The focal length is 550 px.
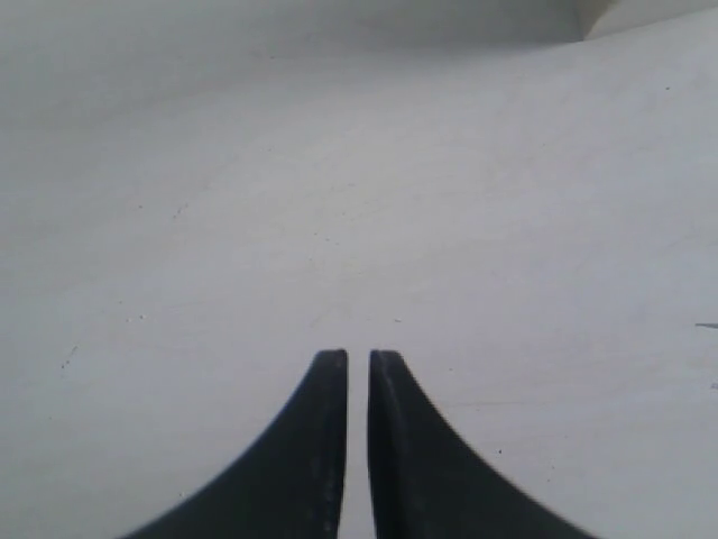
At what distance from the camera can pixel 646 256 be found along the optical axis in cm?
29.9

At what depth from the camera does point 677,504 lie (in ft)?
0.984

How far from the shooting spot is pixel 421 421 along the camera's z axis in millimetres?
87

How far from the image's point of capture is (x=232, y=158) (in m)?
0.335

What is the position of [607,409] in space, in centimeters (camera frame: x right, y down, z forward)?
(13.7, 9.0, 30.4)

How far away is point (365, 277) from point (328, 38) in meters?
0.141

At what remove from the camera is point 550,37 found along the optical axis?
304mm

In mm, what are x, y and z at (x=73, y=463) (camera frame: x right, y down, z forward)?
(-182, 140, 359)

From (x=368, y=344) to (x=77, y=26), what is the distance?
0.877 feet

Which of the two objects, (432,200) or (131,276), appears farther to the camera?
(131,276)

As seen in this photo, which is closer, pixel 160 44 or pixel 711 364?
pixel 711 364

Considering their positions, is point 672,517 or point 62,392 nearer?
point 672,517

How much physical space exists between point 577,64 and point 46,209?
13.02 inches

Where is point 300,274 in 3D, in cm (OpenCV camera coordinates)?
(-3.4, 1.8, 33.0)

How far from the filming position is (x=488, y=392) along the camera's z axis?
31.4 cm

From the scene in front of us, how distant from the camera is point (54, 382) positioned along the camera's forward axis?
1.177 ft

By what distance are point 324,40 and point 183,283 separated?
0.169 meters

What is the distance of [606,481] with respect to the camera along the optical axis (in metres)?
0.306

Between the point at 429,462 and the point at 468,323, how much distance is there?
246 mm

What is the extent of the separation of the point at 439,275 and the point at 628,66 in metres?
0.150

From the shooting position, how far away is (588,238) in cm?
30.4
